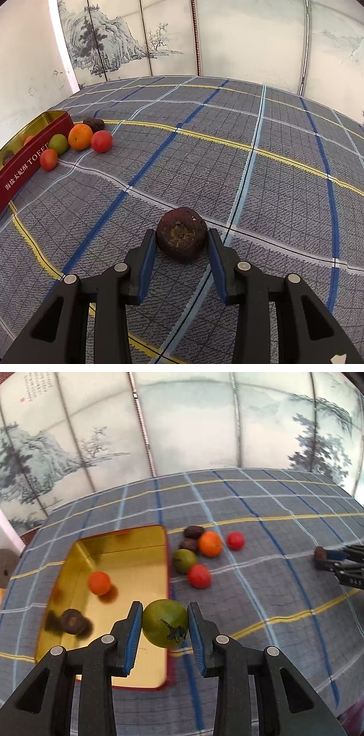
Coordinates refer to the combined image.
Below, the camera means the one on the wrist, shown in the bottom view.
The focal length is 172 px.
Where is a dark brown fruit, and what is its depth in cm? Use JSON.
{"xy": [74, 621], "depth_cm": 21.0}
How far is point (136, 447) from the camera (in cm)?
75.8
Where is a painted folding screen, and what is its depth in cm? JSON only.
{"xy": [191, 428], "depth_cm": 66.5}
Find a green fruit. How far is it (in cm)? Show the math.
Position in the image: (183, 561)
Edge pixels: (174, 567), (191, 551)
Span in pixels = sqrt((191 - 174)^2 + (567 - 551)^2) = 23 px
Actual span ≈ 3.5 cm
Depth = focal length * actual span / span in pixels = 172 * 3.5 / 23 = 26.2 cm
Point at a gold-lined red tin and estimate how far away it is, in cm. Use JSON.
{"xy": [132, 554], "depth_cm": 31.2}
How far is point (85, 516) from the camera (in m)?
0.464
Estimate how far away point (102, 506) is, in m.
0.483
